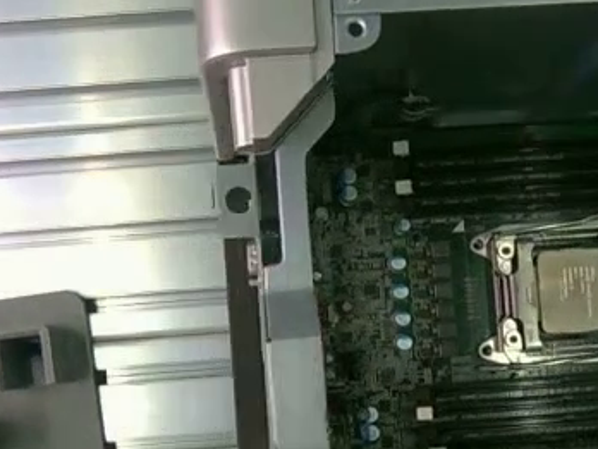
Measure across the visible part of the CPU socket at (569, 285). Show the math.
Real size ~ 7.2 cm
Opposite edges: (564, 223), (575, 360)
Size in pixels = sqrt((575 - 564)**2 + (360 - 223)**2) = 137 px
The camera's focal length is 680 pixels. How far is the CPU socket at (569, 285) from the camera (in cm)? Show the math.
Distance from the camera = focal length * real size / size in pixels = 680 * 7.2 / 137 = 35.7 cm
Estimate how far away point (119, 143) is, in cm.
37.7
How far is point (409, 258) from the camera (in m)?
0.36
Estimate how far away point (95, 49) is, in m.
0.38
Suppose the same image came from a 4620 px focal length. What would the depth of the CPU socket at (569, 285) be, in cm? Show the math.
Distance from the camera = focal length * real size / size in pixels = 4620 * 7.2 / 137 = 242.8 cm
